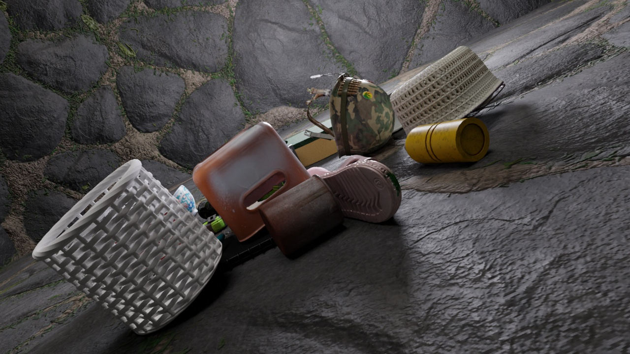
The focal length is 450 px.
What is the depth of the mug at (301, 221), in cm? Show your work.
Opposite edges: (270, 235), (334, 197)
Actual size ≈ 11.8 cm
Apparent size = √((334 - 270)² + (235 - 197)²) = 74 px
Distance = focal length · actual size / apparent size = 450 · 11.8 / 74 = 71.8 cm
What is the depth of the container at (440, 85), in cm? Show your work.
Opposite edges: (399, 122), (486, 66)
Actual size ≈ 21.6 cm
Apparent size = √((486 - 399)² + (122 - 66)²) = 103 px
Distance = focal length · actual size / apparent size = 450 · 21.6 / 103 = 94.4 cm
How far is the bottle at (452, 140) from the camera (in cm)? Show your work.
Opposite edges: (405, 142), (489, 139)
Actual size ≈ 14.5 cm
Apparent size = √((489 - 405)² + (142 - 139)²) = 84 px
Distance = focal length · actual size / apparent size = 450 · 14.5 / 84 = 77.7 cm
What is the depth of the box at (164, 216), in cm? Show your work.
Opposite edges: (113, 220), (199, 221)
Actual size ≈ 18.5 cm
Apparent size = √((199 - 113)² + (221 - 220)²) = 86 px
Distance = focal length · actual size / apparent size = 450 · 18.5 / 86 = 96.8 cm
